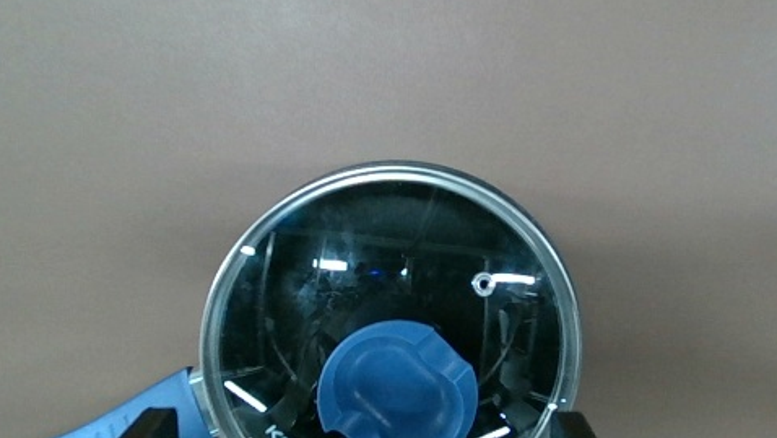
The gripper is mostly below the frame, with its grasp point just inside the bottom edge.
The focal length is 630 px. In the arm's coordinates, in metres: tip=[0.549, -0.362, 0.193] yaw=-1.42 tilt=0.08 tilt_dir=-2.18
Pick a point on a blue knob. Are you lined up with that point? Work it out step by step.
Blue knob: pixel (394, 398)
Where the gripper would land: (368, 320)
Error right in the image: about 0.008 m
Error up in the image: about -0.031 m
Image right, in the arm's axes = (cos(yaw), sin(yaw)) = (cos(-1.42), sin(-1.42)) = (0.150, -0.989)
Image up, in the arm's axes = (-sin(yaw), cos(yaw)) = (0.989, 0.150)
Move = error right * image right + error up * image up = 0.008 * (0.150, -0.989) + (-0.031) * (0.989, 0.150) = (-0.029, -0.013) m
Goal = tip + move = (0.549, -0.362) + (-0.029, -0.013) = (0.520, -0.375) m
Length of the move = sqrt((-0.029)^2 + (-0.013)^2) = 0.032 m
Lined up (within 0.02 m)? 0.032 >= 0.02, so no
